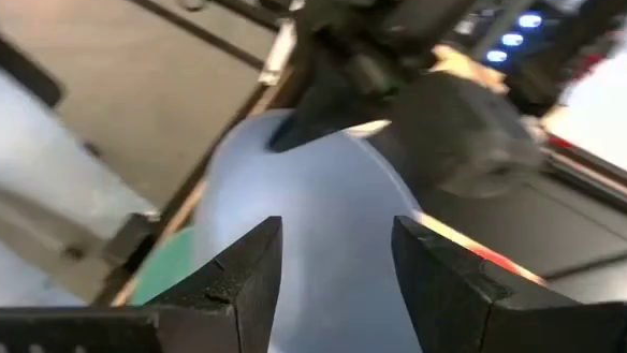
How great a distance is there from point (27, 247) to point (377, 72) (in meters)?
1.338

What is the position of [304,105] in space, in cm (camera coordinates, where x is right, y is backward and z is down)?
(-0.5, -19.5, -3.9)

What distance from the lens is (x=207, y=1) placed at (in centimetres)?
61.6

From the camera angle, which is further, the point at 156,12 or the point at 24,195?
the point at 156,12

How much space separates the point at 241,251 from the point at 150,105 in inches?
60.86

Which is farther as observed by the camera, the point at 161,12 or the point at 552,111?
the point at 161,12

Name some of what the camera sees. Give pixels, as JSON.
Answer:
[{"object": "grey-blue bowl", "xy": [315, 220]}]

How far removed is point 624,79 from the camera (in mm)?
754

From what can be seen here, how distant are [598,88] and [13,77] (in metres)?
1.220

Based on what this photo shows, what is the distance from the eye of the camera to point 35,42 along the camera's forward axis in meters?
1.481

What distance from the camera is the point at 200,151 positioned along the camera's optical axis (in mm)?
1387

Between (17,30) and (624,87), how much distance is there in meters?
2.128

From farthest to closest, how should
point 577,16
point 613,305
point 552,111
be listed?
point 552,111, point 577,16, point 613,305

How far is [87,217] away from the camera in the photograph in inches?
26.69

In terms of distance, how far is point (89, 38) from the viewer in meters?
1.552

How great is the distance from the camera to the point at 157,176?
1299 millimetres

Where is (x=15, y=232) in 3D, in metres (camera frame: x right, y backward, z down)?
(-0.951, -1.101, 0.178)

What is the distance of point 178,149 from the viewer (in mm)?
1371
